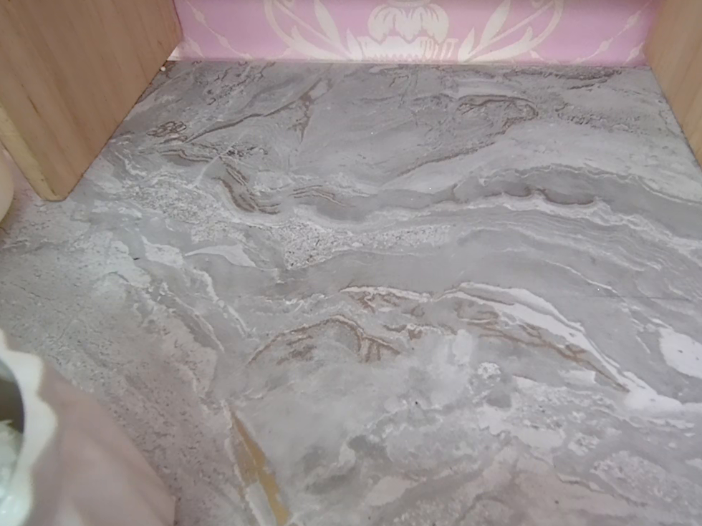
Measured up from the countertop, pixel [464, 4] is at 26 mm.
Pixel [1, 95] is 60 mm above the countertop.
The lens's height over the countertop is 178 mm.
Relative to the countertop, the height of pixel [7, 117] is 52 mm.
